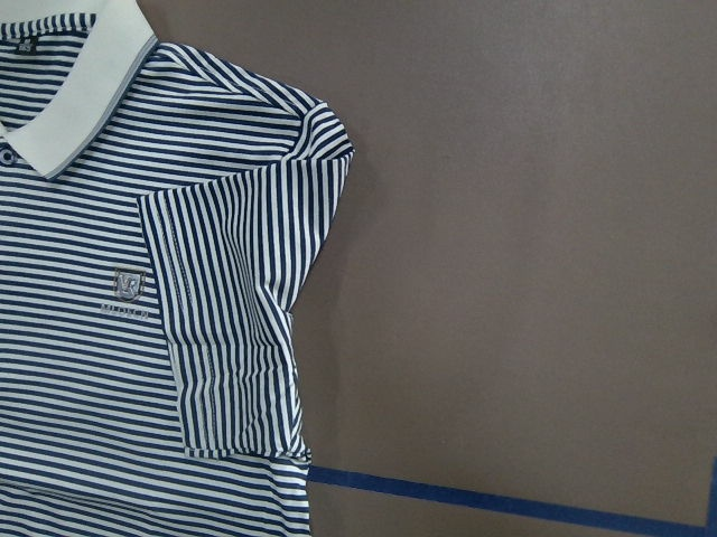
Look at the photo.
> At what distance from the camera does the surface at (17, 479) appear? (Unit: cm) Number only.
32.7
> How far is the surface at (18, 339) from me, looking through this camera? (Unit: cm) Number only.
33.1
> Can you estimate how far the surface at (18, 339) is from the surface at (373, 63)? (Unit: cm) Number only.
28.5
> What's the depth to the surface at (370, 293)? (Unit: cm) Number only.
31.4
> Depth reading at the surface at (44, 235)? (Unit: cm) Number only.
33.3
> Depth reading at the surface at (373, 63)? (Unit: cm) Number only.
31.7
